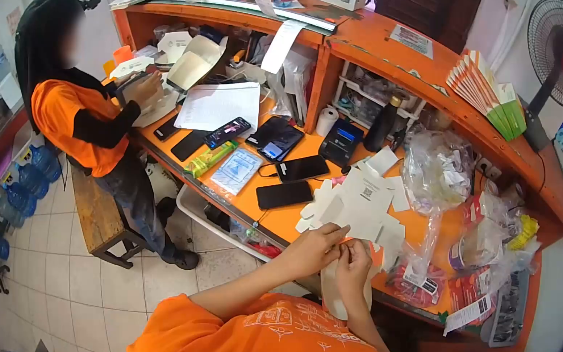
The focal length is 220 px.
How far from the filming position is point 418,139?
63.9cm

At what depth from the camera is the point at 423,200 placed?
0.612m

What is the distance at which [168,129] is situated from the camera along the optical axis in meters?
0.751

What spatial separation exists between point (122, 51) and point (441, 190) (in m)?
1.595

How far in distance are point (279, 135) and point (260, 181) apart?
19.6 cm

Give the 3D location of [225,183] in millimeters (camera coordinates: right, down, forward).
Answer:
(-168, 23, 653)

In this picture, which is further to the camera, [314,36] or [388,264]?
[388,264]

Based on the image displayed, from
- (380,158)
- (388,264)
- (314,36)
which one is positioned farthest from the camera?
(380,158)

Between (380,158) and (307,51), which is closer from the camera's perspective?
(307,51)

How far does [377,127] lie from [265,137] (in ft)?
1.291

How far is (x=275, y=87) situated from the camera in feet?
2.364

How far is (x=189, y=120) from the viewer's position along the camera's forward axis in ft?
2.497

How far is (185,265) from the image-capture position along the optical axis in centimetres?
119.9

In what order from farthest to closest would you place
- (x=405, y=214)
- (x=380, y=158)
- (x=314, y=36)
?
(x=380, y=158) > (x=405, y=214) > (x=314, y=36)

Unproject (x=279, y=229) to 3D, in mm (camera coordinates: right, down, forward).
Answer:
(-5, 147, 601)

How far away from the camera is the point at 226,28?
0.879m

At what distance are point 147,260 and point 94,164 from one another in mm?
945

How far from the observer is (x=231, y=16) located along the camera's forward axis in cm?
54.0

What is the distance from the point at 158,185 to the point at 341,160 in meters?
1.323

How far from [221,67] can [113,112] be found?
561 mm

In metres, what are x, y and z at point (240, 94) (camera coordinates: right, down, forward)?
(-0.152, -0.307, 0.793)

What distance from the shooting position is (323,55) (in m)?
0.528
